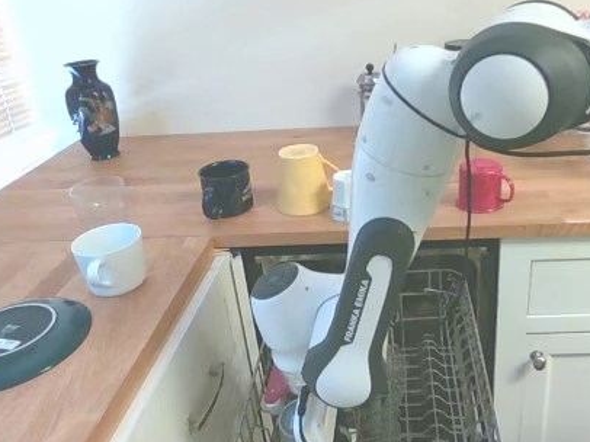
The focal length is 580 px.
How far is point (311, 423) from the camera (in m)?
0.759
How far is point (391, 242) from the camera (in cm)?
60.1
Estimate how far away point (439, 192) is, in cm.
62.6
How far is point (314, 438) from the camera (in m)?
0.759
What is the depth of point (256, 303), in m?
0.736
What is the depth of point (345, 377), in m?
0.654
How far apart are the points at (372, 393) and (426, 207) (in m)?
0.231
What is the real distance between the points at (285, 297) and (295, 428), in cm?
18.5
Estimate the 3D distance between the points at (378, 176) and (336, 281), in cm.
19.8
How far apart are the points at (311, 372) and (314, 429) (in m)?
0.128
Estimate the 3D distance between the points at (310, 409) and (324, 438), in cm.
4.7
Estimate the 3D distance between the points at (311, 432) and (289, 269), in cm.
21.7
